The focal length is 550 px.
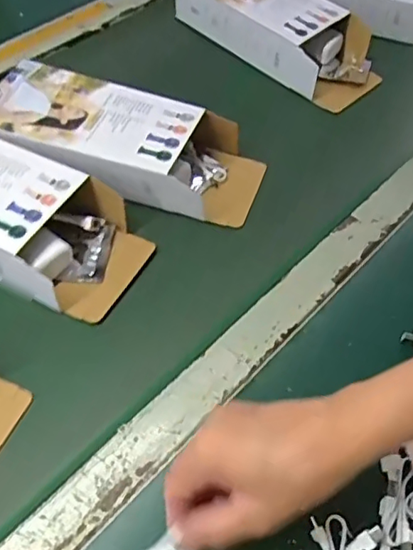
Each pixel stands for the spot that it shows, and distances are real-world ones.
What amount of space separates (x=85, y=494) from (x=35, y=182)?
0.25m

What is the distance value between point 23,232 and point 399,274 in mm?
315

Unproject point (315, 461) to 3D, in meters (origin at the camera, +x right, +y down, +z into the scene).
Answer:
(0.057, 0.098, 0.276)

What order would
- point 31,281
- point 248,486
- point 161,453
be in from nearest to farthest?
point 248,486 < point 161,453 < point 31,281

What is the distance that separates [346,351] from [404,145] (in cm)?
32.3

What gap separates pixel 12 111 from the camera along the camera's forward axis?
526 millimetres

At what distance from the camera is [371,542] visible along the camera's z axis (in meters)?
0.32

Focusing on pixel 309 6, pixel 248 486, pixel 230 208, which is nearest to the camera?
pixel 248 486

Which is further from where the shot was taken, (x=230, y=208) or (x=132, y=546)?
(x=230, y=208)

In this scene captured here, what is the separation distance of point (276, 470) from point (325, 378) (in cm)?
14.3

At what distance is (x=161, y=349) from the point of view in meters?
0.53

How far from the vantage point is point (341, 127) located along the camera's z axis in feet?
2.02

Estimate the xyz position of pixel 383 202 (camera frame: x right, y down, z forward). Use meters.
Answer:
(0.169, -0.069, 0.517)

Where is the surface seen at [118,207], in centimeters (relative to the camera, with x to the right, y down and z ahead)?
(-7.5, -5.7, 49.0)

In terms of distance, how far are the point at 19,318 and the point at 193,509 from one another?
25.9 cm

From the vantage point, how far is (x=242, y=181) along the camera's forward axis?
537 mm

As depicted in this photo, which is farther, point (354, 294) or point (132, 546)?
point (354, 294)

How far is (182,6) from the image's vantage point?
698 millimetres

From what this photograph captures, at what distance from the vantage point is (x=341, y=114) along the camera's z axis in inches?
24.22

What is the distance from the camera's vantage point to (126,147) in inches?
19.79

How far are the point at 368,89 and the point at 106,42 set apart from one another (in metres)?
0.31

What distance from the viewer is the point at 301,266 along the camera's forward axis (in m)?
0.47

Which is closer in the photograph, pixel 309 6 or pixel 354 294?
pixel 354 294
